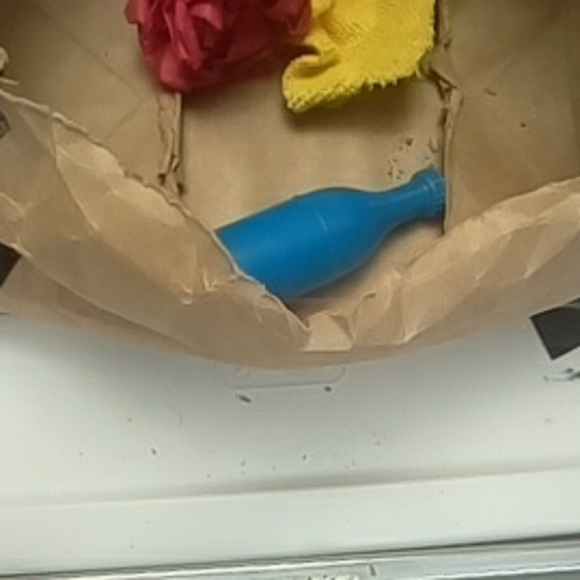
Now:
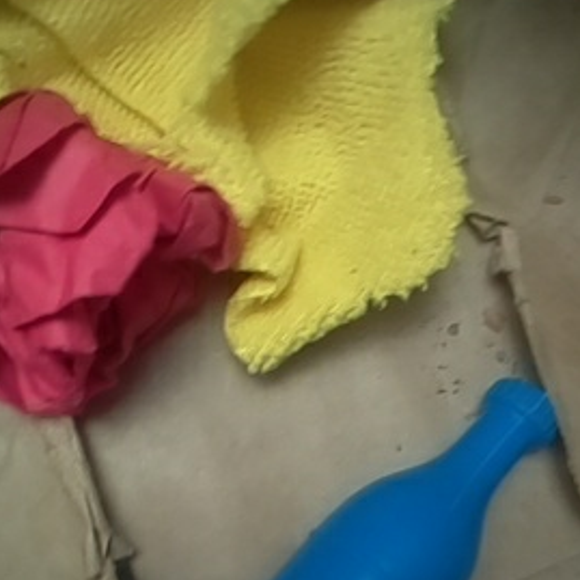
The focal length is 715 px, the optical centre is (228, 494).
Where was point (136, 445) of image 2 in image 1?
[208, 133]
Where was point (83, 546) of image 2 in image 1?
[161, 162]
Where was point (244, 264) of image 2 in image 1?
[306, 40]
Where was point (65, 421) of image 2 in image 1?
[177, 97]
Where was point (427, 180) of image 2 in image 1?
[415, 28]
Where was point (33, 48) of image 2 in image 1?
out of view
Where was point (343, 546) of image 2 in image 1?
[302, 207]
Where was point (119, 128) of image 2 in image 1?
out of view
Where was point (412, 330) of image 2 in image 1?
[385, 133]
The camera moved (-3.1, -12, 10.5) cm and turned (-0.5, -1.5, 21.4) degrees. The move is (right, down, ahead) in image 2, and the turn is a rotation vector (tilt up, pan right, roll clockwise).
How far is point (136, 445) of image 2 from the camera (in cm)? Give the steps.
Same point in image 1: (208, 133)
Lens distortion: too large to triangulate
Depth by eye ≈ 16.6 cm
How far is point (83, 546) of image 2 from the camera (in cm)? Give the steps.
Same point in image 1: (161, 162)
Lens distortion: small
With the camera's turn undone = (161, 162) rotated by (0.5, 1.5, -21.4) degrees = (62, 200)
Shift in y = 200 − 546 = -346 px
Pixels from centre = 200 − 494 = -294 px
Depth = (focal length × move down − pixels from centre × move ahead) ÷ shift = (715 × (-12) − (-294) × 10.5) ÷ (-346) = (-8580 − (-3087)) ÷ (-346) = -5493 ÷ (-346) = 15.9 cm
